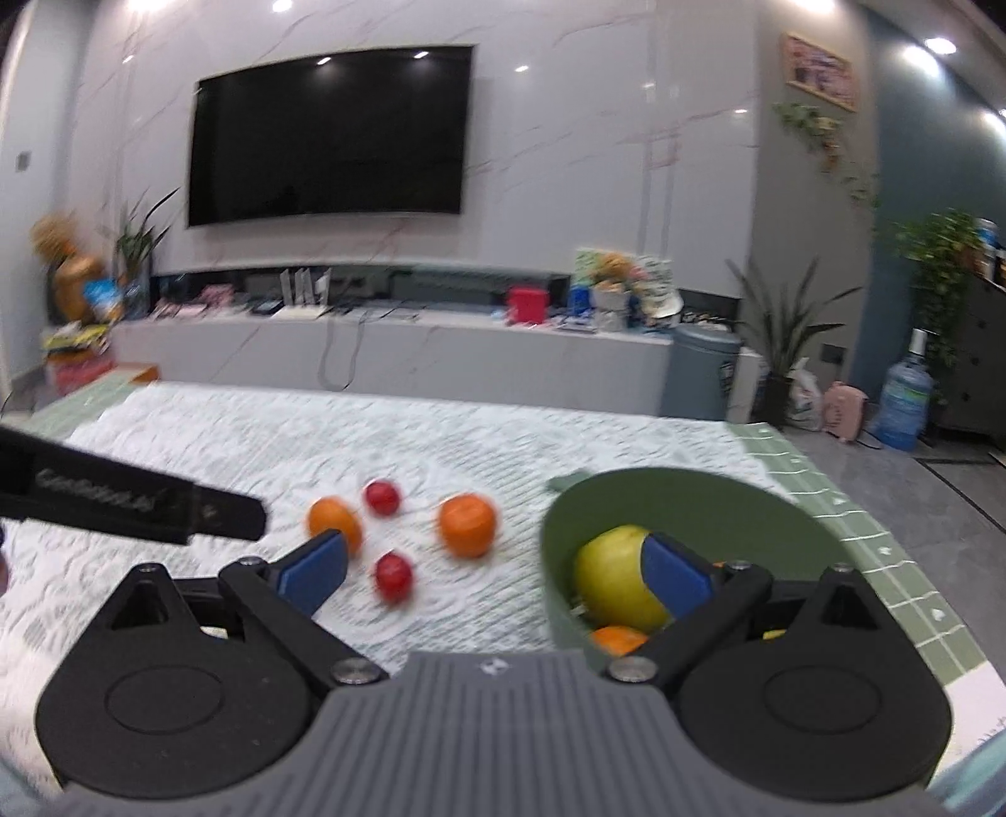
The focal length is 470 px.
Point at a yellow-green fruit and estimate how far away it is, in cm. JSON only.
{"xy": [613, 591], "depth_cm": 25.2}
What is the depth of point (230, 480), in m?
0.40
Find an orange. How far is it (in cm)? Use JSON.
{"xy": [466, 520], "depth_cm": 32.6}
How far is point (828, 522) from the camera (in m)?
0.40
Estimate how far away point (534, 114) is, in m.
1.54
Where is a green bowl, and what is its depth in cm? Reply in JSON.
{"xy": [724, 517], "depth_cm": 30.3}
